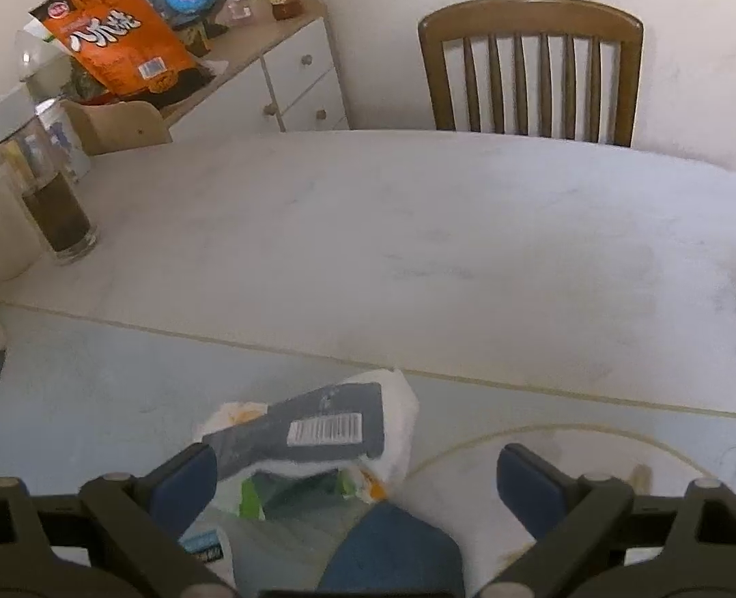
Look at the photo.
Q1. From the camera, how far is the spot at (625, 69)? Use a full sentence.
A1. From the lens, the spot at (625, 69) is about 873 millimetres away.

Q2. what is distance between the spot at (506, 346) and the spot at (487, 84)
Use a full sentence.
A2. The spot at (506, 346) and the spot at (487, 84) sit about 879 millimetres from each other.

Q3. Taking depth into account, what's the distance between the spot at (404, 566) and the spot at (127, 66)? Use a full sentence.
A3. distance from the spot at (404, 566) to the spot at (127, 66) is roughly 740 millimetres

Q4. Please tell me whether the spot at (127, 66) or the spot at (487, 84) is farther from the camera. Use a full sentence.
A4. Between the spot at (127, 66) and the spot at (487, 84), the greater distance from the camera belongs to the spot at (487, 84).

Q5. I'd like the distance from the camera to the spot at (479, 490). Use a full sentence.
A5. The scene depth at the spot at (479, 490) is 250 millimetres.

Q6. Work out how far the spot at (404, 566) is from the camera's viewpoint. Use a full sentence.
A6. Looking through the camera, the spot at (404, 566) is about 227 millimetres away.

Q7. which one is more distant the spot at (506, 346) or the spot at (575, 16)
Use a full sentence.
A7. Of the spot at (506, 346) and the spot at (575, 16), the camera is farther from the spot at (575, 16).

